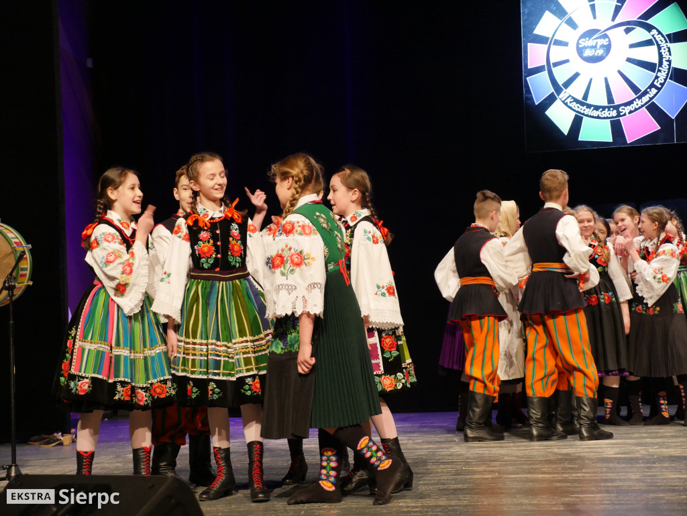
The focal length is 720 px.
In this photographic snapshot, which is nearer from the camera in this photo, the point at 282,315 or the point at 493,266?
the point at 282,315

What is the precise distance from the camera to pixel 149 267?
3275mm

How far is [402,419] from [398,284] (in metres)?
1.05

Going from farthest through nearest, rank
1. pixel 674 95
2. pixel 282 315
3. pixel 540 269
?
pixel 674 95, pixel 540 269, pixel 282 315

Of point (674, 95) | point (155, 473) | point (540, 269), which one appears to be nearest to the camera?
point (155, 473)

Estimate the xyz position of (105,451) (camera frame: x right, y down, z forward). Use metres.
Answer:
(-1.46, 1.18, 4.42)

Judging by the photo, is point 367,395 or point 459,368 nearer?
point 367,395

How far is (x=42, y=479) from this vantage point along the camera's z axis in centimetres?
178

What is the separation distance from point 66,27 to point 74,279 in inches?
80.9

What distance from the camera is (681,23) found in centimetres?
539

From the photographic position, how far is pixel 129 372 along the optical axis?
9.75 feet

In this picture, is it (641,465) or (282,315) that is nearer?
(282,315)

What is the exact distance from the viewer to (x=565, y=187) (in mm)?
4176

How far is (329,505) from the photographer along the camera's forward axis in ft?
9.01

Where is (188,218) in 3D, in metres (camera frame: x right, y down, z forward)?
(-0.65, -0.17, 3.04)

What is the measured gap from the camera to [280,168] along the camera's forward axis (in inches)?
113

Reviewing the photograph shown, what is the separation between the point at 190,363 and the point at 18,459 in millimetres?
2105

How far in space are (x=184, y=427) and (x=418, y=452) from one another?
1.33 meters

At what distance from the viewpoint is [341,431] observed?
8.86 feet

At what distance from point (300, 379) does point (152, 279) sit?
3.19 ft

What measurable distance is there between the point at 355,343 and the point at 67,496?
127 cm

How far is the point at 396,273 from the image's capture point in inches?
225

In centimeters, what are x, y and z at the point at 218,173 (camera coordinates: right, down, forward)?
(-53, -36, 307)
